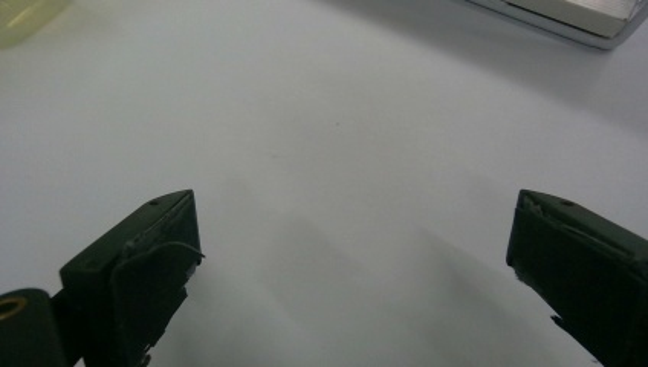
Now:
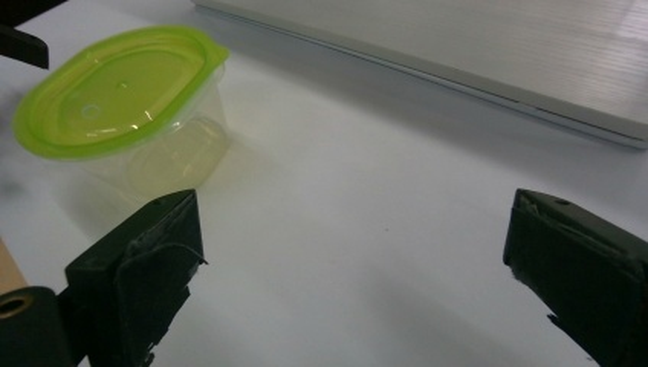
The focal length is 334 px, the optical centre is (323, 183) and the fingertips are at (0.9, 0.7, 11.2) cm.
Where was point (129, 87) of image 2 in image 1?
out of view
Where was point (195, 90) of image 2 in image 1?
out of view
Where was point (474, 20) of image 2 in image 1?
out of view
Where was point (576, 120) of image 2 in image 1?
[545, 16]
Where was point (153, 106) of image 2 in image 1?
out of view
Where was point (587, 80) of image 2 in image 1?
out of view
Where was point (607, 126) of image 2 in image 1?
[575, 22]
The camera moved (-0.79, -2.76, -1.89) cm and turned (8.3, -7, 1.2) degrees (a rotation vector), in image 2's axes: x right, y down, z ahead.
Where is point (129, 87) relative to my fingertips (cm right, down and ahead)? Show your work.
In image 1: out of view, so can't triangulate
Depth ≈ 17.9 cm
Right of the camera = (x - centre x) · depth / focal length = (129 - 323) · 17.9 / 334 = -10.4 cm
Down from the camera = (y - centre y) · depth / focal length = (87 - 183) · 17.9 / 334 = -5.1 cm
Offset = (right, down, depth) - fingertips = (-10.4, -5.1, 17.9) - (0.9, 0.7, 11.2) = (-11.3, -5.8, 6.7) cm
Between the fingers? no
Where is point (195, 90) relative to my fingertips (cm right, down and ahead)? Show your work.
In image 1: out of view, so can't triangulate
Depth ≈ 16.6 cm
Right of the camera = (x - centre x) · depth / focal length = (195 - 323) · 16.6 / 334 = -6.4 cm
Down from the camera = (y - centre y) · depth / focal length = (90 - 183) · 16.6 / 334 = -4.6 cm
Offset = (right, down, depth) - fingertips = (-6.4, -4.6, 16.6) - (0.9, 0.7, 11.2) = (-7.3, -5.3, 5.4) cm
Between the fingers? no
